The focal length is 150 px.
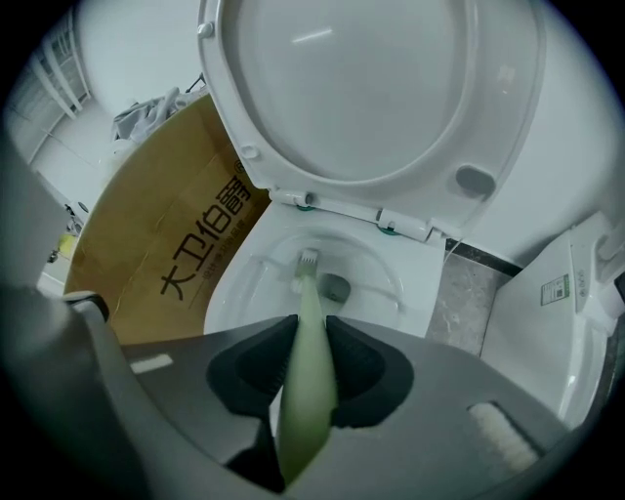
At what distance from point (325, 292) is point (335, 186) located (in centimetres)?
34.4

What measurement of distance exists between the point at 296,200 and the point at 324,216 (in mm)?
60

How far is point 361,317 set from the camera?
299mm

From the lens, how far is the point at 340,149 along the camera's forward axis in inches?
6.35

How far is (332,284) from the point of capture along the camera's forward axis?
47.6cm

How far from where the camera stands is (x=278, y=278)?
0.350m

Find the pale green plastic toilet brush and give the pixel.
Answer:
(308,352)

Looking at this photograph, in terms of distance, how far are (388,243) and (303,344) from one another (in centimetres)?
19.4

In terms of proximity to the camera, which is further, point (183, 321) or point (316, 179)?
point (183, 321)

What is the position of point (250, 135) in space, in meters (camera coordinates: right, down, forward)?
(-0.092, -0.164, 0.179)

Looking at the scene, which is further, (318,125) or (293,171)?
(293,171)

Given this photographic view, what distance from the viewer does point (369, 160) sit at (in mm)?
152

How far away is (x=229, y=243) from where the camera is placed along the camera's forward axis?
0.371m

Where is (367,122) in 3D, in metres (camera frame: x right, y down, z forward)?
(0.056, -0.126, 0.119)

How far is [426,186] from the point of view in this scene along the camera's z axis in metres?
0.127

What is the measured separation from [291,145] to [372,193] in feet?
0.432

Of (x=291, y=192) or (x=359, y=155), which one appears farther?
(x=291, y=192)

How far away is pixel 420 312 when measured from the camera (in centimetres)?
16.7
